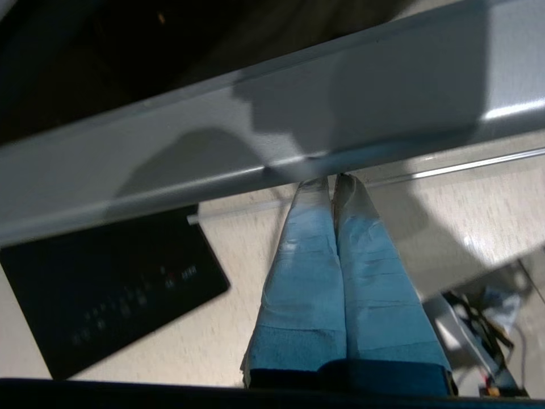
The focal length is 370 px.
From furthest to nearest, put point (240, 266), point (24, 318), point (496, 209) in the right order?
1. point (24, 318)
2. point (240, 266)
3. point (496, 209)

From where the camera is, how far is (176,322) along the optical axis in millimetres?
449

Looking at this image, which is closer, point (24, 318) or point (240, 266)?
point (240, 266)

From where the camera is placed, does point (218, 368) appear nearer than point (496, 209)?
No

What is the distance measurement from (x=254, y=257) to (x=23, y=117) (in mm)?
363

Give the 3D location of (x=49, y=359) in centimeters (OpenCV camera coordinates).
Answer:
(-30.5, 21.2, 51.6)

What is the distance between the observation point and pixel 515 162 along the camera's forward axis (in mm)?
320

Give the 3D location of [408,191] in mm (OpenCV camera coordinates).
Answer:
(133, -13, 352)

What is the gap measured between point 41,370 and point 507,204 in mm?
621

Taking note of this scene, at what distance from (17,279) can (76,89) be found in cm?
27.9

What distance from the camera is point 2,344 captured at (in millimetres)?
548

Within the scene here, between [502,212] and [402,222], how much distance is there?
0.090m

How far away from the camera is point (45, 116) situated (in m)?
0.491

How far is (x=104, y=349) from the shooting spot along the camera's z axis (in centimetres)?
48.5

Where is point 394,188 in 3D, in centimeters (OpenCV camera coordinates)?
(12.1, -1.6, 35.6)

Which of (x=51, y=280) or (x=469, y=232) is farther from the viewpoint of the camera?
(x=51, y=280)

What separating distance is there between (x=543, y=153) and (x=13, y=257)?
2.139 feet

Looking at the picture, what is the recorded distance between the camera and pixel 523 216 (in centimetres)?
32.0

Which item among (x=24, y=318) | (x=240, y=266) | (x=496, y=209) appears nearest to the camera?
(x=496, y=209)

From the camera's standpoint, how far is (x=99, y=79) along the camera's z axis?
0.449 m

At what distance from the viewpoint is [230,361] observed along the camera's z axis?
0.430 m

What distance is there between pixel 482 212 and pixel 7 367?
25.88 inches

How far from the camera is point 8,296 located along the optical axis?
540mm
